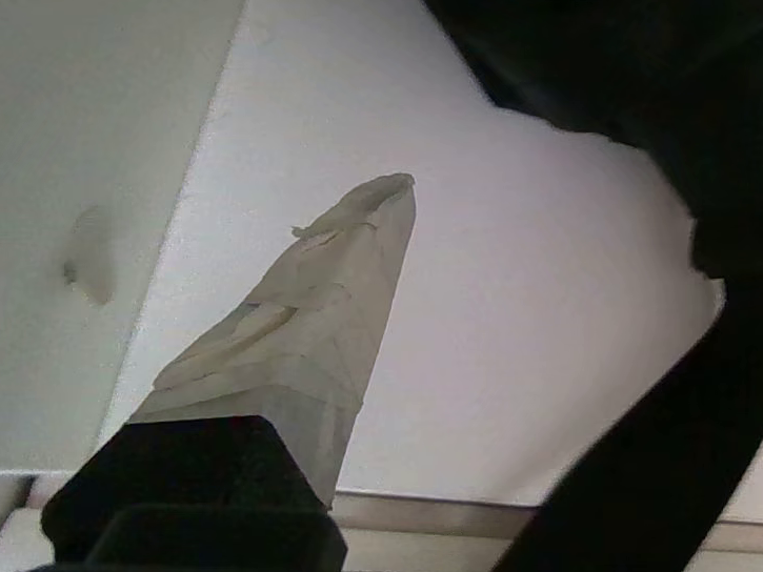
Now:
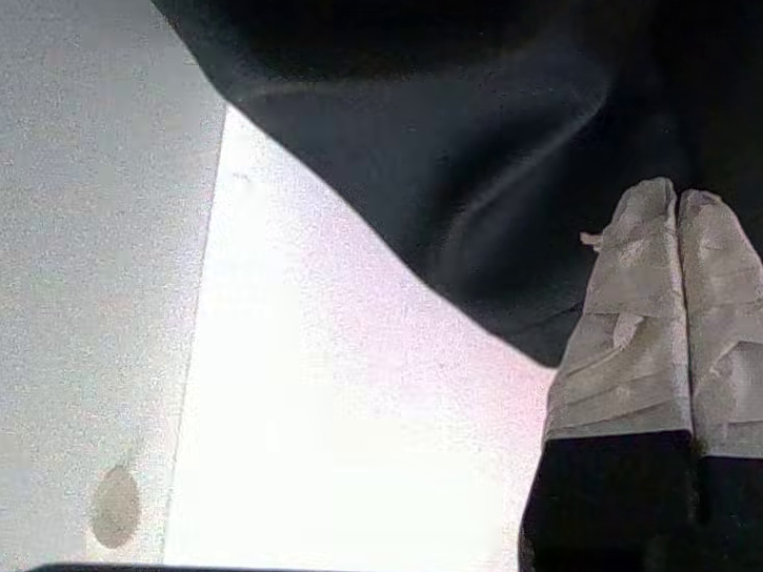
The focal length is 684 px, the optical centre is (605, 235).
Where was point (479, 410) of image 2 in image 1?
[510, 269]
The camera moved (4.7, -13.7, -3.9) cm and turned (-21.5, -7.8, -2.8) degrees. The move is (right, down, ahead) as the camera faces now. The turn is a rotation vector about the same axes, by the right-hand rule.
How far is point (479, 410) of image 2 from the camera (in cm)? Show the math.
In image 1: (510, 269)
Lens distortion: small
With the camera's turn undone = (510, 269) rotated by (21.5, 7.8, 2.8) degrees = (607, 2)
Shift in y = 2 − 410 = -408 px
Pixels from centre = 2 − 235 = -233 px
Depth = (focal length × move down − pixels from centre × move ahead) / shift = (684 × (-13.7) − (-233) × (-3.9)) / (-408) = (-9370.8 − 908.7) / (-408) = -10279.5 / (-408) = 25.2 cm
